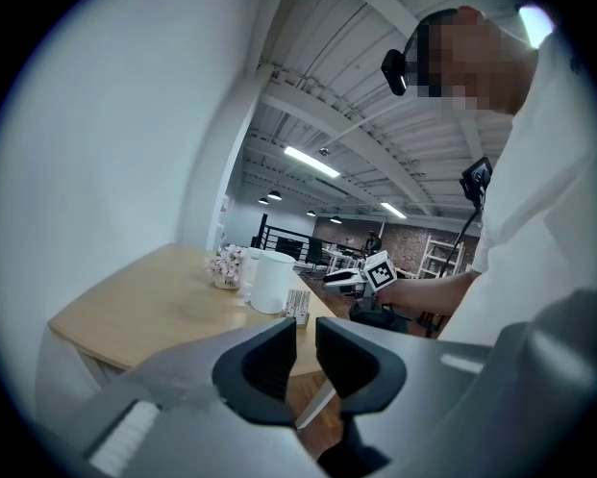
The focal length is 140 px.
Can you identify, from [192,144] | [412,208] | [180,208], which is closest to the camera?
[192,144]

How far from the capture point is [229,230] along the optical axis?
4.126 m

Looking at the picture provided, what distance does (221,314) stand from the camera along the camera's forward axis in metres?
0.426

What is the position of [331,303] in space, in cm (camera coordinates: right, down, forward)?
(63.2, 124.7, 262.4)

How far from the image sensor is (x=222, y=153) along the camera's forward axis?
3.858 ft

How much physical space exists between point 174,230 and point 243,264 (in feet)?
2.906

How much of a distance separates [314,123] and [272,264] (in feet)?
7.102

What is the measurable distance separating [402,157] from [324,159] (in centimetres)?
171.3

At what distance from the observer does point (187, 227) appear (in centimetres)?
115.6

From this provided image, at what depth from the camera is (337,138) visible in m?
1.891

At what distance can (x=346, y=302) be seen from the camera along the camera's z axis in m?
2.810

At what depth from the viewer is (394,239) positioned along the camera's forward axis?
4224mm

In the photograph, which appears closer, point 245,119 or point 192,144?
point 192,144

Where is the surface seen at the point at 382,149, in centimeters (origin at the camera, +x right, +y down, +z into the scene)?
(152.3, -164.7, 220.1)

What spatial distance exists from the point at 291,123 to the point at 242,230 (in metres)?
3.128

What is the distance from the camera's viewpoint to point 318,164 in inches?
99.74

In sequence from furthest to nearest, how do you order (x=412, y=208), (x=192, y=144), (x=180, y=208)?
1. (x=412, y=208)
2. (x=180, y=208)
3. (x=192, y=144)

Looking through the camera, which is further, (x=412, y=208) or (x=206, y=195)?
(x=412, y=208)

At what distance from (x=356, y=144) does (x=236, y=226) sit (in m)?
3.726

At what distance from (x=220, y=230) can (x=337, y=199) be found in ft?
12.703

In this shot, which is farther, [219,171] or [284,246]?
[284,246]

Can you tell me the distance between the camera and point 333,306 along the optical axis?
8.267 ft

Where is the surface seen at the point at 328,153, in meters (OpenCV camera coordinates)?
(0.486, -1.409, 2.164)
